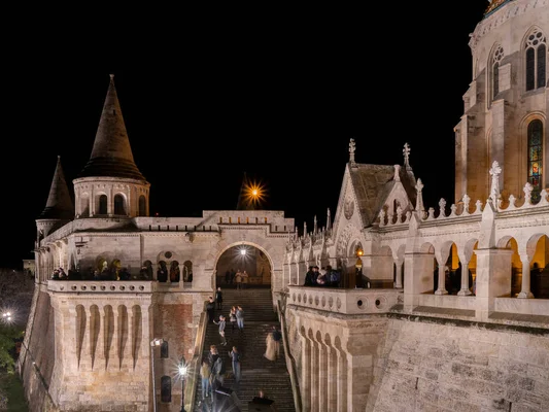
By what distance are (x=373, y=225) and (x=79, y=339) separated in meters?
21.2

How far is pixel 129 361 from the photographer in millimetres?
31942

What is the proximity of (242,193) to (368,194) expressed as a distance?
94.0ft

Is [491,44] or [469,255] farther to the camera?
[491,44]

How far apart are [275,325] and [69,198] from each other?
103 feet

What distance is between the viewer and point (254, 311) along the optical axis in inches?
1276

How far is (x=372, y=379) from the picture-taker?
17294mm

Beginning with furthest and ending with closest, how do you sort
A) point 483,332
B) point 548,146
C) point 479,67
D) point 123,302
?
point 123,302
point 479,67
point 548,146
point 483,332

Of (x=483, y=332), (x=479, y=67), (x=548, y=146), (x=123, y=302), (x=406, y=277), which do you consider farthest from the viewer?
(x=123, y=302)

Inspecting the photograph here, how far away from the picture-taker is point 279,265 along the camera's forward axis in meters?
35.0

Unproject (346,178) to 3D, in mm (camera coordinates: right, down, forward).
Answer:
(2717, -1027, 20177)

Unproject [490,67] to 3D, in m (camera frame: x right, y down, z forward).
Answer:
(9.38, -6.00, 23.12)

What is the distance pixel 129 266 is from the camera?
35065mm

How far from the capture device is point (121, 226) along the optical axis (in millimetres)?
35514

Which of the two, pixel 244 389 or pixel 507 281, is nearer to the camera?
pixel 507 281

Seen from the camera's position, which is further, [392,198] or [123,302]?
[123,302]

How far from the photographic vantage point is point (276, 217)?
35.7m

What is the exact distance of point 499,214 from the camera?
13.4 m

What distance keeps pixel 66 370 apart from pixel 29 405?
15.3 m

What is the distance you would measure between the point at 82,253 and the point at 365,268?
22.3m

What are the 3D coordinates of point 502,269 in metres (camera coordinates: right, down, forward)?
(5.80, 1.62, 13.59)

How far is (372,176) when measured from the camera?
1991cm

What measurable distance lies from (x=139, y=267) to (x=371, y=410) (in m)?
21.9
